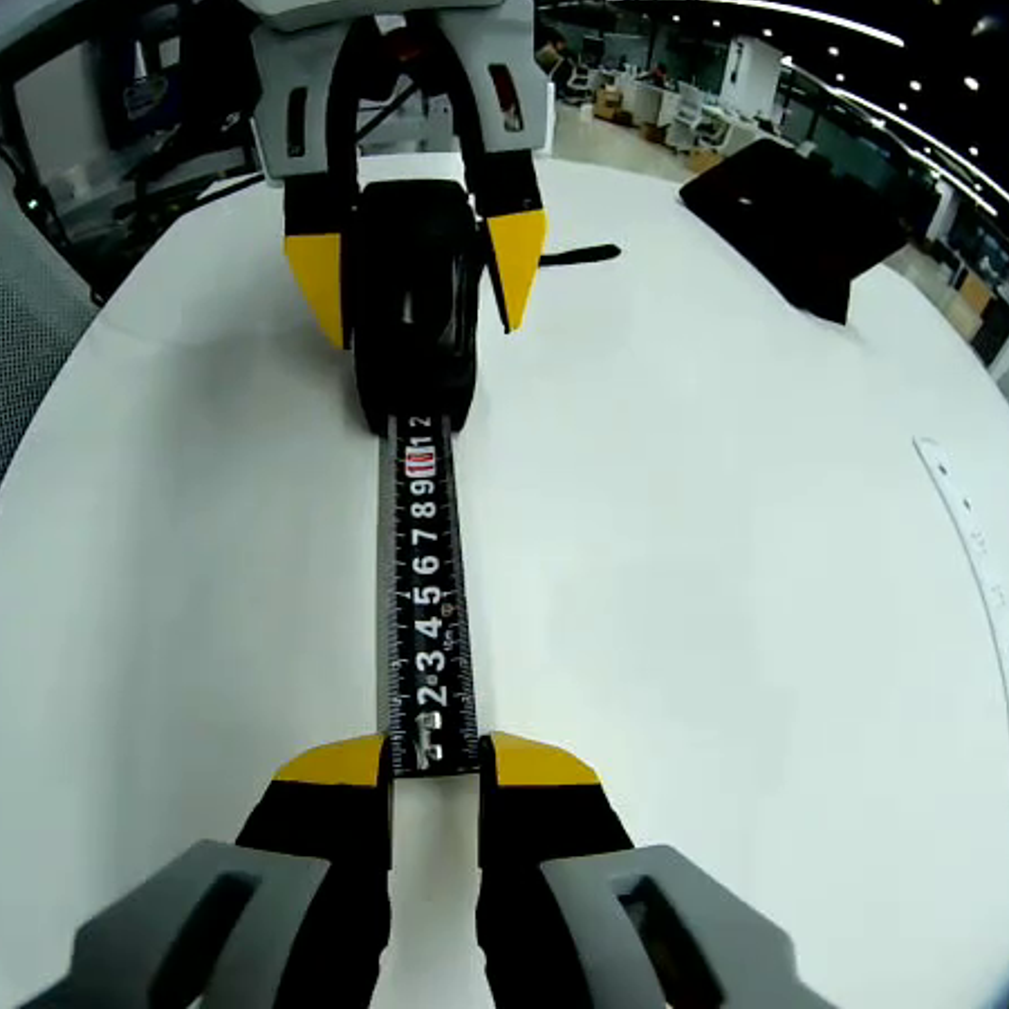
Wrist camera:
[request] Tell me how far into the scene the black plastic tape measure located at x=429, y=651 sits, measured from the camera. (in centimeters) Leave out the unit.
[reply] 12.9
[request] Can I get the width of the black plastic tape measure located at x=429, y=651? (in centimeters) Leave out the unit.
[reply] 2.2
